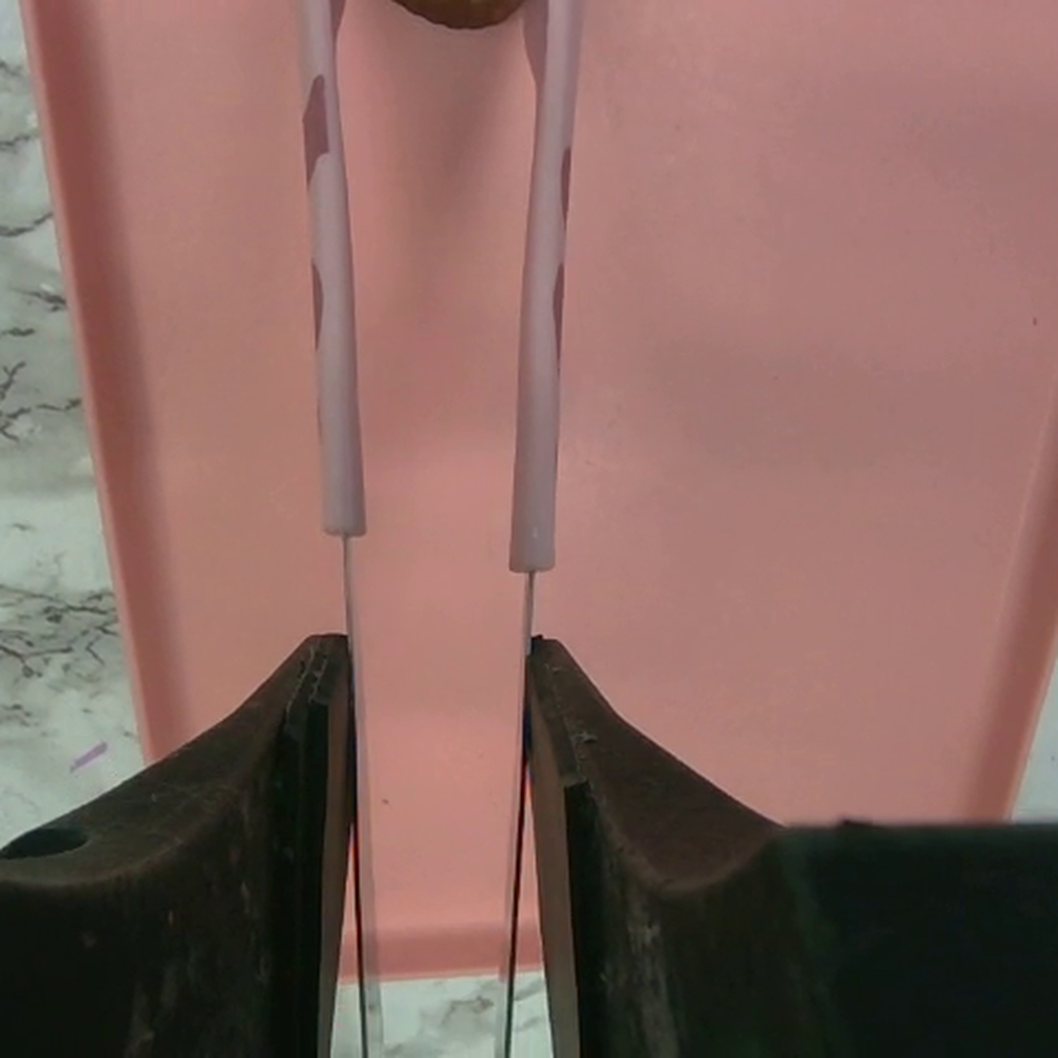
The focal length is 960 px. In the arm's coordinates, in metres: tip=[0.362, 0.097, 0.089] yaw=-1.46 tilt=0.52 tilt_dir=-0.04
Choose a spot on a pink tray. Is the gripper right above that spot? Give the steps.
Pink tray: pixel (880, 170)
Going straight down, the gripper lands at: (425, 507)
Gap right in the image ≈ 0.095 m
Gap up in the image ≈ 0.071 m
Image right, in the arm's axes = (cos(yaw), sin(yaw)) = (cos(-1.46), sin(-1.46)) = (0.111, -0.994)
Image up, in the arm's axes = (-sin(yaw), cos(yaw)) = (0.994, 0.111)
Move = gap right × image right + gap up × image up = 0.095 × (0.111, -0.994) + 0.071 × (0.994, 0.111) = (0.081, -0.087) m
Target = tip + move = (0.362, 0.097) + (0.081, -0.087) = (0.443, 0.010) m
Length of the move = √(0.081² + (-0.087)²) = 0.119 m
Lined up (within 0.02 m)? 0.119 ≥ 0.02, so no
